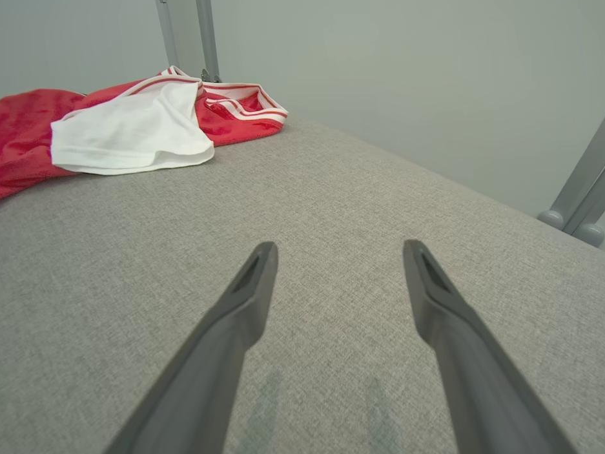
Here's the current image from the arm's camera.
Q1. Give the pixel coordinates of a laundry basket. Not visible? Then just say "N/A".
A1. N/A

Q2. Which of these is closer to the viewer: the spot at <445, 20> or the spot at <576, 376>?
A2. The spot at <576, 376>

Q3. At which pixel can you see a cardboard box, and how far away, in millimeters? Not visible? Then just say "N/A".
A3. N/A

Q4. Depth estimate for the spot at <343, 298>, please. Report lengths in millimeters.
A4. Approximately 179 mm

